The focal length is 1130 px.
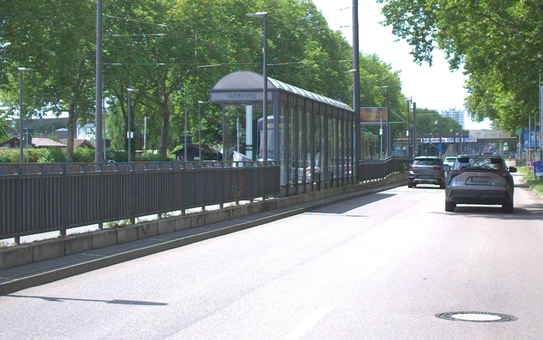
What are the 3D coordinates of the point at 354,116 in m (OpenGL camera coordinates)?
(3.10, 1.99, -41.94)

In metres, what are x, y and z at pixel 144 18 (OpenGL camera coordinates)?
(-8.70, 10.22, -76.76)

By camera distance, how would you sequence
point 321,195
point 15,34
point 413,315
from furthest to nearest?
point 15,34, point 321,195, point 413,315

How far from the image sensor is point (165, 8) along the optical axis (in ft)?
257

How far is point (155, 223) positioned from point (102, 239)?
280 cm

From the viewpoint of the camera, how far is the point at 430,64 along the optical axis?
65.3m

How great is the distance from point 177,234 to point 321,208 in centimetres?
1179

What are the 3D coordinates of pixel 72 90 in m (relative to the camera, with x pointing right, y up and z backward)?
(-13.64, 5.42, -77.01)

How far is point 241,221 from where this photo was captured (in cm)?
2306

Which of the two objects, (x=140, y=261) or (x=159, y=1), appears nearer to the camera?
(x=140, y=261)

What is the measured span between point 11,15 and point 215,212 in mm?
45155

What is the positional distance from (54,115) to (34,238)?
63.2 meters

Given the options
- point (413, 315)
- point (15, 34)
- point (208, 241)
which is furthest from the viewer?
point (15, 34)

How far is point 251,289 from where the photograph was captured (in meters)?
12.7

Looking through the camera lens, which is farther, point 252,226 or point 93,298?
point 252,226

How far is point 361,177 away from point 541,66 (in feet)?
65.5

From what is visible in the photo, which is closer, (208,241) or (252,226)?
(208,241)

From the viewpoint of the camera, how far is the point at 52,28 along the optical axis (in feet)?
208

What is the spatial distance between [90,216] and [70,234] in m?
0.77

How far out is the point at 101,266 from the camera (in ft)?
45.6

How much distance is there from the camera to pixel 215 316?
10618mm

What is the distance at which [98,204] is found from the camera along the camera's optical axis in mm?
15665

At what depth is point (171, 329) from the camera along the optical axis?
9.80 meters
